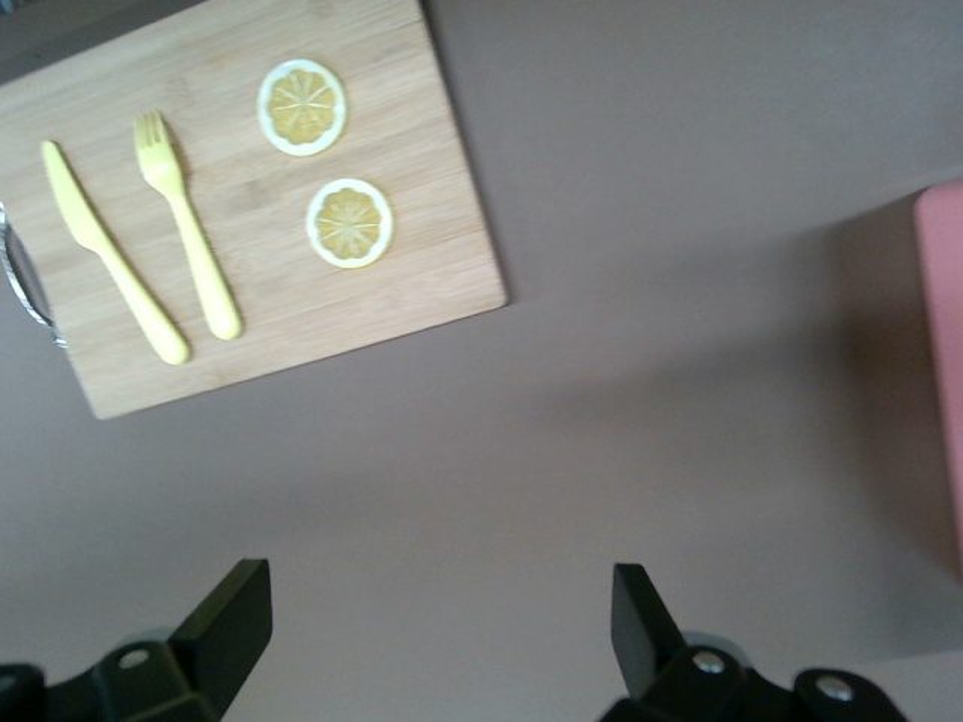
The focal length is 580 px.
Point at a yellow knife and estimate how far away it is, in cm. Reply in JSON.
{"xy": [85, 226], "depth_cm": 40.7}
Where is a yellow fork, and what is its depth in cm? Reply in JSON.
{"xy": [155, 151], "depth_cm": 38.6}
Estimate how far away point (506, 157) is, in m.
0.384
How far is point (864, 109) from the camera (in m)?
0.355
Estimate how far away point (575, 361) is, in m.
0.411
